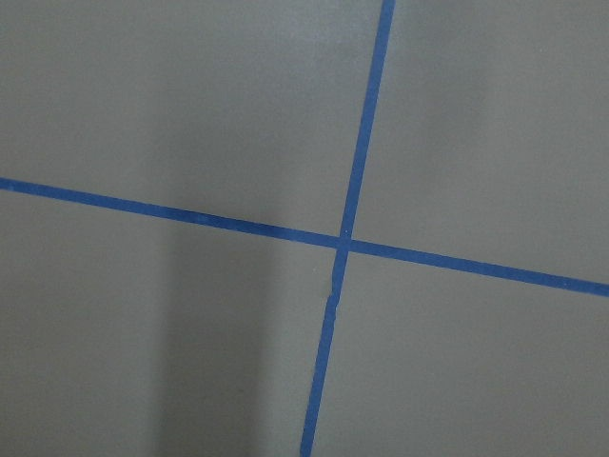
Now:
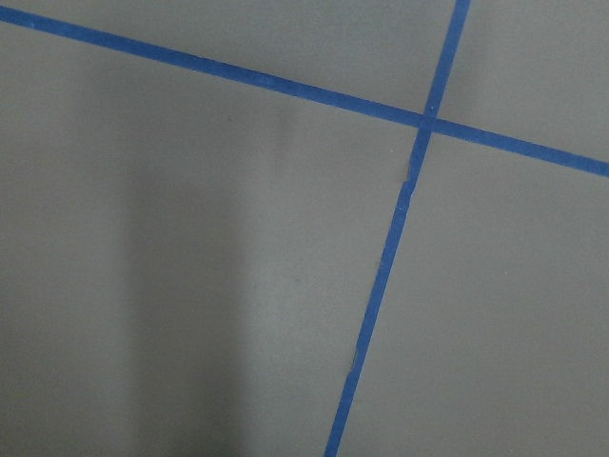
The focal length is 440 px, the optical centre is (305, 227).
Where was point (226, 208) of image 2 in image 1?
[174, 328]
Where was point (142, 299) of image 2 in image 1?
[103, 415]
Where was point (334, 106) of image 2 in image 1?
[261, 234]
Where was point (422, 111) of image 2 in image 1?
[338, 235]
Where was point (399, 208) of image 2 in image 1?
[327, 320]
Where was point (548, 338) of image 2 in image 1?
[484, 436]
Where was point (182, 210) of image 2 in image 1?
[135, 333]
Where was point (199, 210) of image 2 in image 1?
[150, 332]
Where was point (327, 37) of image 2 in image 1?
[251, 179]
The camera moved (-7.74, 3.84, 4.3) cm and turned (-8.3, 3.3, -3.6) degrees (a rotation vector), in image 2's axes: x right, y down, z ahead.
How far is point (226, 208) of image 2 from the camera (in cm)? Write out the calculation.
Match in image 1: (174, 328)
Lens distortion: small
With the camera's turn undone = (174, 328) rotated by (8.3, -3.3, 3.6) degrees = (145, 255)
Shift in x = 145 - 226 = -81 px
Pixels from centre = 145 - 305 = -160 px
Depth = (focal length · move right - pixels from centre · move ahead) / shift = (440 · (-7.74) - (-160) · 4.3) / (-81) = (-3405.6 - (-688)) / (-81) = -2717.6 / (-81) = 33.6 cm
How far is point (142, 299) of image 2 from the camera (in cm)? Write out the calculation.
Match in image 1: (103, 415)
Lens distortion: small
With the camera's turn undone = (103, 415) rotated by (8.3, -3.3, 3.6) degrees = (73, 334)
Shift in x = 73 - 142 = -69 px
Pixels from centre = 73 - 305 = -232 px
Depth = (focal length · move right - pixels from centre · move ahead) / shift = (440 · (-7.74) - (-232) · 4.3) / (-69) = (-3405.6 - (-997.6)) / (-69) = -2408 / (-69) = 34.9 cm
